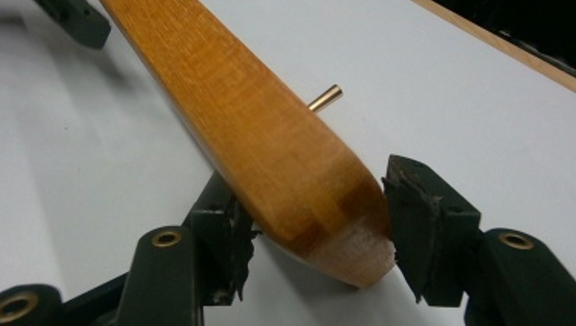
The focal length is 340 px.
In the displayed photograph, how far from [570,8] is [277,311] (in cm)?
205.4

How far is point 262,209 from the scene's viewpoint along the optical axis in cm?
7.9

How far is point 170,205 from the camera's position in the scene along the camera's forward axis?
0.172m

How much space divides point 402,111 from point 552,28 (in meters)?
1.928

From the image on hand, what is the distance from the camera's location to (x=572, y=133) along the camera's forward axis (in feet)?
0.886

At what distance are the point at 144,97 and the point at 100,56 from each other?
6.1cm

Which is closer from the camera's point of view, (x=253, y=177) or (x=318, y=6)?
(x=253, y=177)

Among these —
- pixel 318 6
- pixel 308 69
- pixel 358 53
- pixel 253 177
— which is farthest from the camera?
pixel 318 6

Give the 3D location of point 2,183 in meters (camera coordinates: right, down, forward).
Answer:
(-0.143, 0.010, 0.166)

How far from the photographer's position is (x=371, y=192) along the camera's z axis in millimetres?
86

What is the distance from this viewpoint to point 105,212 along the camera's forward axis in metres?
0.163

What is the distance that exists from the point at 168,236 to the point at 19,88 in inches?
8.43

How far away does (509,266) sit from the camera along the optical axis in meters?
0.060

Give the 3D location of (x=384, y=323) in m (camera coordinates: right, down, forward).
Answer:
(0.042, 0.071, 0.146)

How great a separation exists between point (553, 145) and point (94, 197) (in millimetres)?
314

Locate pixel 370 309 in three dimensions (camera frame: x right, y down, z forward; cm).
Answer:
(3.7, 6.6, 15.0)

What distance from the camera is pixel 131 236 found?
6.18 inches

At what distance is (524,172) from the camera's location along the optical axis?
0.229 metres

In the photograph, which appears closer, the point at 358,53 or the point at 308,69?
the point at 308,69

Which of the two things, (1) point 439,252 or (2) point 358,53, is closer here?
(1) point 439,252

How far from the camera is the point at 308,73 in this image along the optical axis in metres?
0.273

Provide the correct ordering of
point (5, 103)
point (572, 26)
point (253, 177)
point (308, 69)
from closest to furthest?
point (253, 177) → point (5, 103) → point (308, 69) → point (572, 26)
